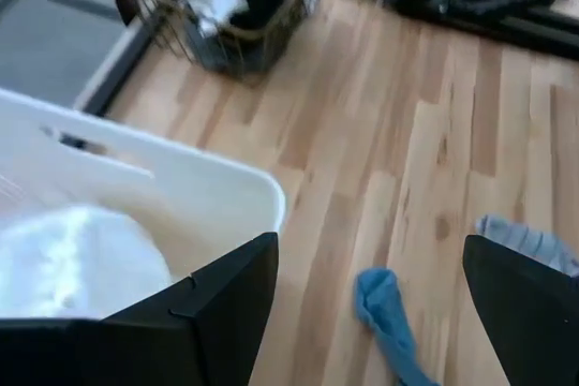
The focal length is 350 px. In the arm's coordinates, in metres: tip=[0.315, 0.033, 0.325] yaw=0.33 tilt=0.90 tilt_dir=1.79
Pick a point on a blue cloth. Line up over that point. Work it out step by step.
Blue cloth: at (380, 311)
Spot straight below the gripper: (311, 361)
Offset right in the picture ≈ 0.075 m
Offset up in the picture ≈ 0.052 m
Picture right, in the arm's axes = (cos(yaw), sin(yaw)) = (cos(0.33), sin(0.33)) = (0.946, 0.324)
Picture up, in the arm's axes = (-sin(yaw), cos(yaw)) = (-0.324, 0.946)
Move = offset right × picture right + offset up × picture up = 0.075 × (0.946, 0.324) + 0.052 × (-0.324, 0.946) = (0.054, 0.073) m
Target = tip + move = (0.315, 0.033) + (0.054, 0.073) = (0.369, 0.106) m
Distance to move = √(0.054² + 0.073²) = 0.091 m
Lined up before moving (within 0.02 m)? 0.091 ≥ 0.02, so no
